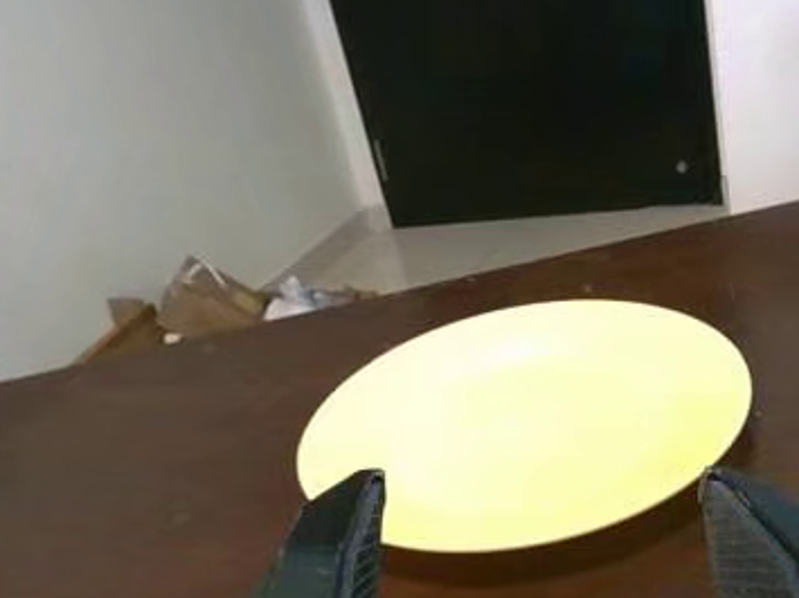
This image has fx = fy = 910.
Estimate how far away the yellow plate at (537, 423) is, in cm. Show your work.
Real span ≈ 20.3 cm
Endpoints: (297, 467), (751, 385)
Span in pixels = √((751 − 297)² + (467 − 385)²) = 461 px
Distance from the camera = focal length × real span / span in pixels = 910 × 20.3 / 461 = 40.1 cm
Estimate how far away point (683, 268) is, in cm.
55.9
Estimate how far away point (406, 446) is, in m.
0.439
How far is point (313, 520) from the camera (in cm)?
9.6
